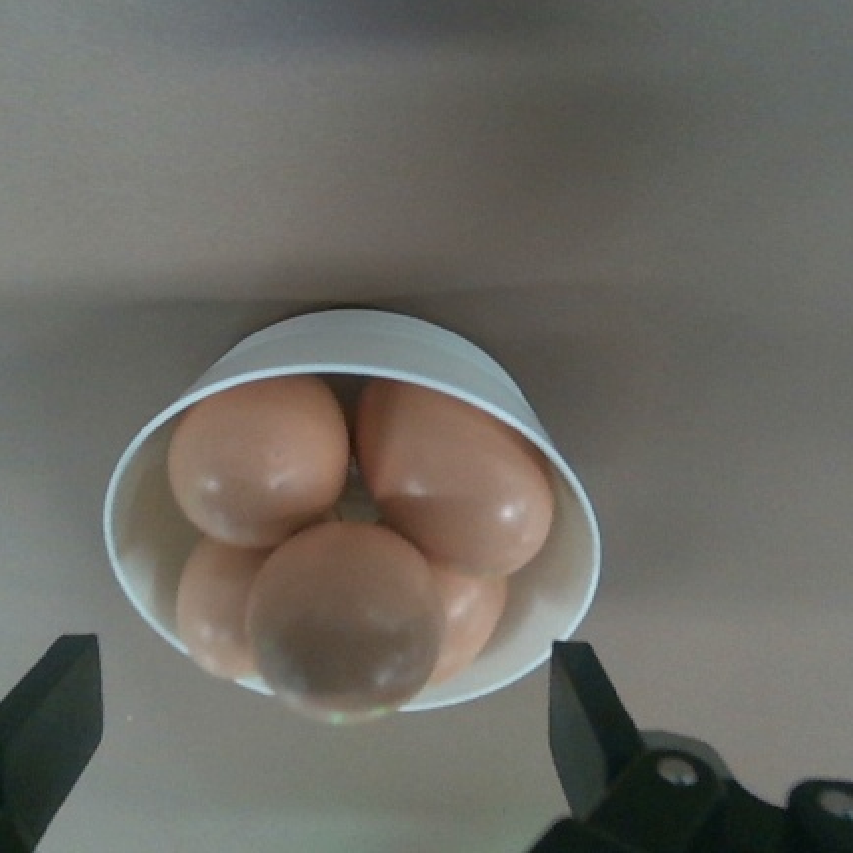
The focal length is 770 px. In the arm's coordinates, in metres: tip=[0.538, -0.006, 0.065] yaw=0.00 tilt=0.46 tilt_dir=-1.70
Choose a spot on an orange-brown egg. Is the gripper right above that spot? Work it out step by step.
Orange-brown egg: pixel (345, 614)
Spot straight below the gripper: (332, 659)
Gap right in the image ≈ 0.003 m
Gap up in the image ≈ 0.008 m
Image right, in the arm's axes = (cos(yaw), sin(yaw)) = (cos(0.00), sin(0.00)) = (1.000, 0.000)
Image up, in the arm's axes = (-sin(yaw), cos(yaw)) = (0.000, 1.000)
Move = gap right × image right + gap up × image up = 0.003 × (1.000, 0.000) + 0.008 × (0.000, 1.000) = (0.003, 0.008) m
Goal = tip + move = (0.538, -0.006) + (0.003, 0.008) = (0.541, 0.002) m
Length of the move = √(0.003² + 0.008²) = 0.009 m
Lined up (within 0.02 m)? 0.009 < 0.02, so yes
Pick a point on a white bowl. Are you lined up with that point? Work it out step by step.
White bowl: pixel (367, 343)
Spot straight below the gripper: (332, 659)
Gap right in the image ≈ 0.005 m
Gap up in the image ≈ 0.050 m
Image right, in the arm's axes = (cos(yaw), sin(yaw)) = (cos(0.00), sin(0.00)) = (1.000, 0.000)
Image up, in the arm's axes = (-sin(yaw), cos(yaw)) = (0.000, 1.000)
Move = gap right × image right + gap up × image up = 0.005 × (1.000, 0.000) + 0.050 × (0.000, 1.000) = (0.005, 0.050) m
Goal = tip + move = (0.538, -0.006) + (0.005, 0.050) = (0.543, 0.044) m
Length of the move = √(0.005² + 0.050²) = 0.050 m
Lined up (within 0.02 m)? 0.050 ≥ 0.02, so no
